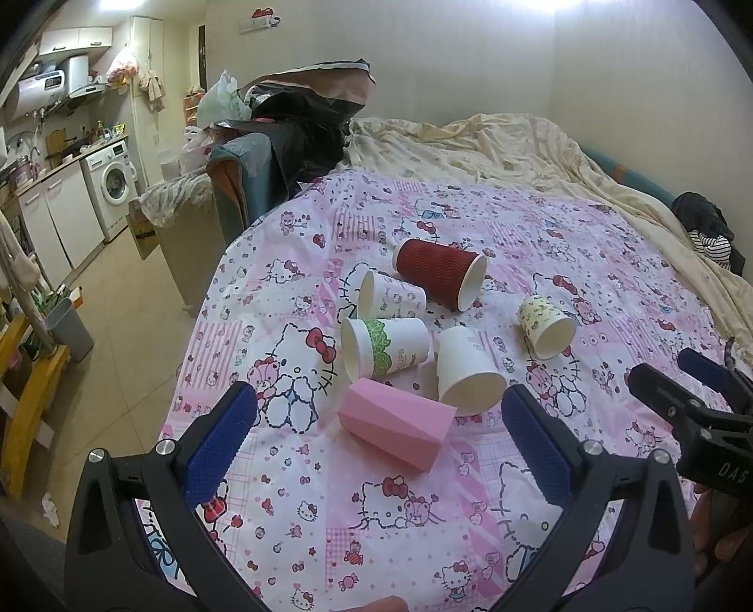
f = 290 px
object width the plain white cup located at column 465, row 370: 60 millimetres
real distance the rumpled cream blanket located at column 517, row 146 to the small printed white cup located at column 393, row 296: 1365 millimetres
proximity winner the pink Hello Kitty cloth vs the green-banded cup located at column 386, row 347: the pink Hello Kitty cloth
